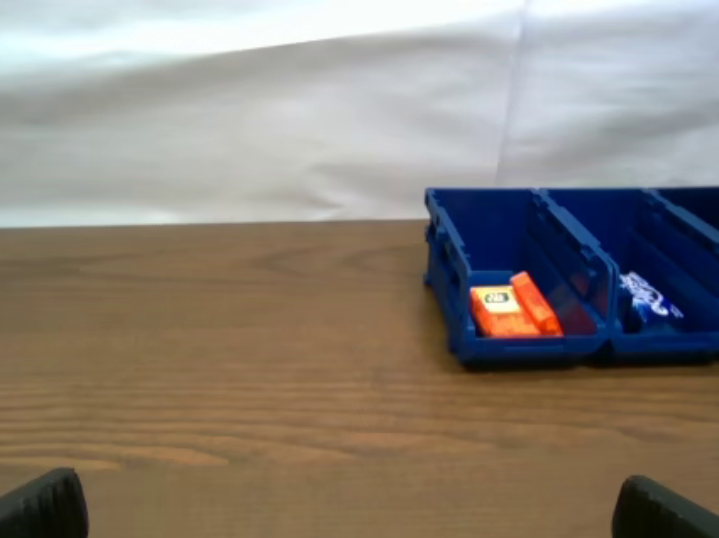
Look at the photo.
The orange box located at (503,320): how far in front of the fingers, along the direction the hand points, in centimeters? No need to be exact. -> Approximately 28 centimeters.
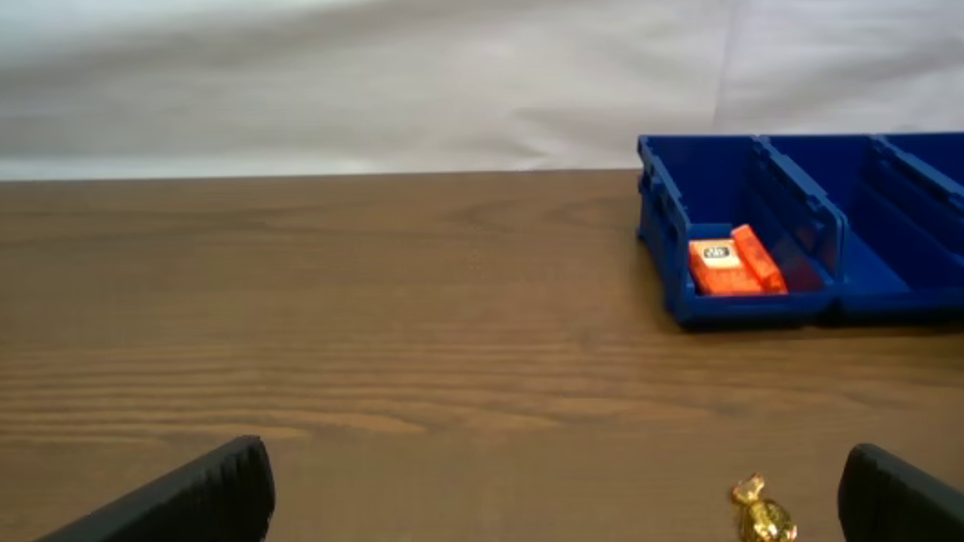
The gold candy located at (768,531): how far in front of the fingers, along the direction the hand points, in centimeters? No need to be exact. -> Approximately 11 centimeters.
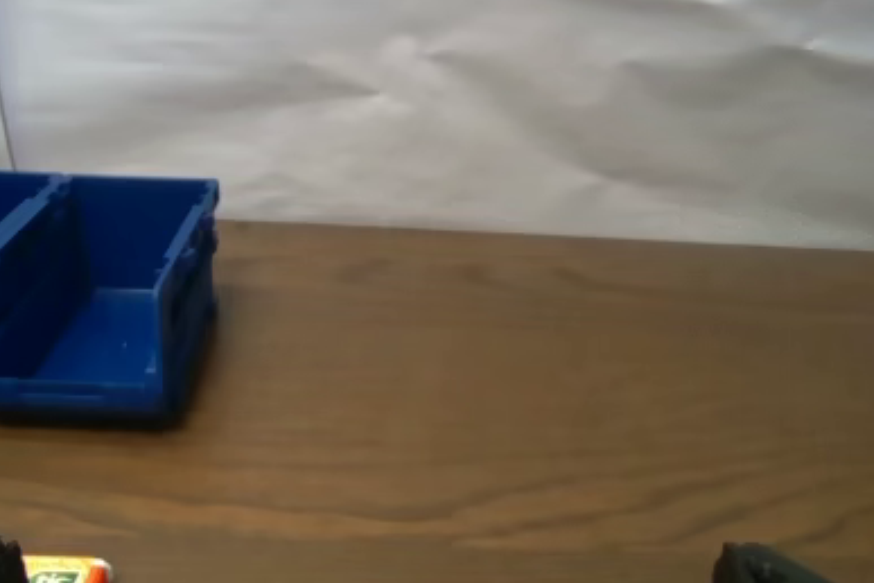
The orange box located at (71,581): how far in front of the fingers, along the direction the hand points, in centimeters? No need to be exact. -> Approximately 12 centimeters.
